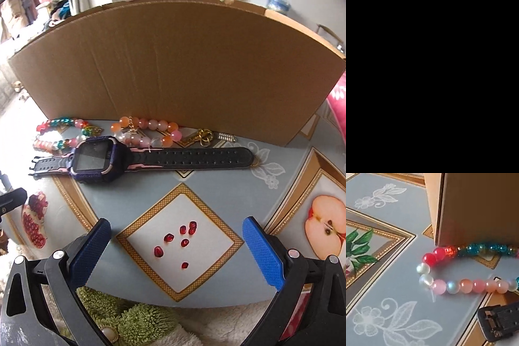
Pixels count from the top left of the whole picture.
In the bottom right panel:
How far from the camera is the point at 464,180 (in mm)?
110

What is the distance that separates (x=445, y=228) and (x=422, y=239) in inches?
1.14

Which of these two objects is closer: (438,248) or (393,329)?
(393,329)

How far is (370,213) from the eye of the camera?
7.21 inches

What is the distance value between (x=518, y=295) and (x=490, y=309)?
0.104ft

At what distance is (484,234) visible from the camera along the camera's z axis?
0.149m

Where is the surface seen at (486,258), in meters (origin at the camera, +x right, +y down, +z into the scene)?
(0.044, -0.002, 0.155)

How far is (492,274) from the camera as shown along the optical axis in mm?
146

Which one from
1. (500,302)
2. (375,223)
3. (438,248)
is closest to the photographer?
(500,302)

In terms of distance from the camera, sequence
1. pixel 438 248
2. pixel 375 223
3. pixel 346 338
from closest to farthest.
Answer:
pixel 346 338
pixel 438 248
pixel 375 223

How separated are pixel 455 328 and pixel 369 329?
56mm

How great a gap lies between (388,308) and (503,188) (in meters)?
0.110

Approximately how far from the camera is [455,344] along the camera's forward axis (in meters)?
0.111

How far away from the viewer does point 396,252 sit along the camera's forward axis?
0.153m

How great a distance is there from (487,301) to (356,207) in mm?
159

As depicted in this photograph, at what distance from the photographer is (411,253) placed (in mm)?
153

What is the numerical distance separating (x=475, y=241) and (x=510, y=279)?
1.62 inches

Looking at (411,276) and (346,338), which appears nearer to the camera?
(346,338)

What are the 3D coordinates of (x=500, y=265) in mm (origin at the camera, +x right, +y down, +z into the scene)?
(55, 3, 152)

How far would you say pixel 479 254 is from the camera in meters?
0.157

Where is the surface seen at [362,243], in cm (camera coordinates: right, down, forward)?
(-5.9, -1.6, 15.8)

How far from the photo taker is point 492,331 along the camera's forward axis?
11.3cm

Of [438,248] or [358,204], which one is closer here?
[438,248]
